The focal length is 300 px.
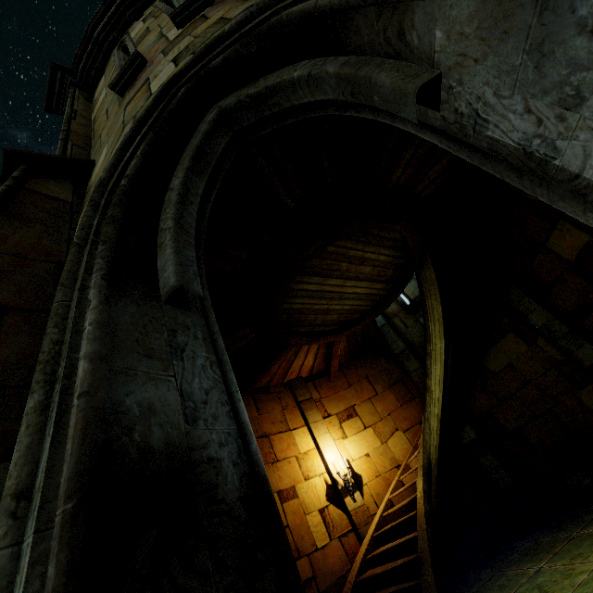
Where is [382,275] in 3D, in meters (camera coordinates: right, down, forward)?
(2.01, -0.49, 6.96)

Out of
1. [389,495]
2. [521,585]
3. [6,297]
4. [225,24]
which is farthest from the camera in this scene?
[389,495]

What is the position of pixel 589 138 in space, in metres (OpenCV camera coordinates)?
(0.82, -0.44, 0.83)

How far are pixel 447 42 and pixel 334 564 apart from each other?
850 cm

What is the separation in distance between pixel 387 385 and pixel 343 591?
16.5 ft

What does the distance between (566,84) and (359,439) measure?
9.12 meters

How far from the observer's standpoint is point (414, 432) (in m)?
8.49

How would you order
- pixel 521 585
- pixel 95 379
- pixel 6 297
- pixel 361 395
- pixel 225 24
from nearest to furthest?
pixel 95 379 < pixel 6 297 < pixel 225 24 < pixel 521 585 < pixel 361 395

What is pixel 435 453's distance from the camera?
6.00 metres

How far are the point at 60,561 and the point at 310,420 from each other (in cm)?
863

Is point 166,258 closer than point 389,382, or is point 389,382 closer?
point 166,258

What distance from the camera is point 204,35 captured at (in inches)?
97.3

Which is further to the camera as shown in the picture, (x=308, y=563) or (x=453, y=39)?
(x=308, y=563)

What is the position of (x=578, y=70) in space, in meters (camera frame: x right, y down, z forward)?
(0.73, -0.58, 0.77)

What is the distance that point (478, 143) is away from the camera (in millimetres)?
1183

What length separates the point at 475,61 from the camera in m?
1.00

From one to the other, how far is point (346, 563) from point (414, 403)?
4317 mm

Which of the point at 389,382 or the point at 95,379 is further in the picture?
the point at 389,382

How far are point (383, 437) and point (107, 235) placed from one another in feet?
29.8

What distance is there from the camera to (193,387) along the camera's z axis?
45.3 inches

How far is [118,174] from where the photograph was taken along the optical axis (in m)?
1.64

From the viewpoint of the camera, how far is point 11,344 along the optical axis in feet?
5.63

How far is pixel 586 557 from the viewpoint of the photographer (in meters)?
4.26
